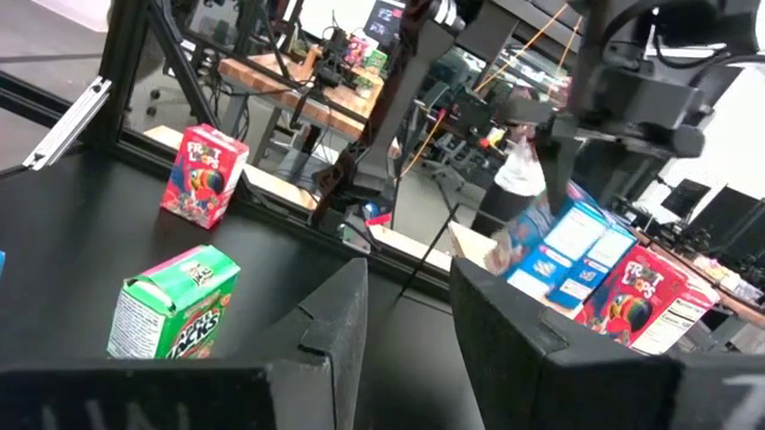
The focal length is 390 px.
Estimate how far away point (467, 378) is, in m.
0.52
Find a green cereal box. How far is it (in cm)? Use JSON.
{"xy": [173, 299], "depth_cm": 24.1}
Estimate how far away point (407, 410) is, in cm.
42.4
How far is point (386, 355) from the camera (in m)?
0.48
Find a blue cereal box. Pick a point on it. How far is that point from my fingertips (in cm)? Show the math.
Where the fingertips would meet: pixel (417, 277), depth ≈ 10.9 cm
Blue cereal box: pixel (582, 280), depth ≈ 47.5 cm
Ahead = object depth - fingertip depth = 47.5 - 10.9 = 36.6 cm
Right of the fingertips ≈ 23.8 cm
Down from the fingertips ≈ 6.6 cm
Distance = sqrt(ahead^2 + right^2 + down^2) = sqrt(36.6^2 + 23.8^2 + 6.6^2) = 44.2 cm
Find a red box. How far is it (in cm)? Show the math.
Position in the image: (210, 160)
Edge pixels: (185, 216), (221, 133)
Apparent span = sqrt((221 - 185)^2 + (216 - 133)^2) = 90 px
Actual span ≈ 12.4 cm
Depth = focal length * actual span / apparent span = 390 * 12.4 / 90 = 53.7 cm
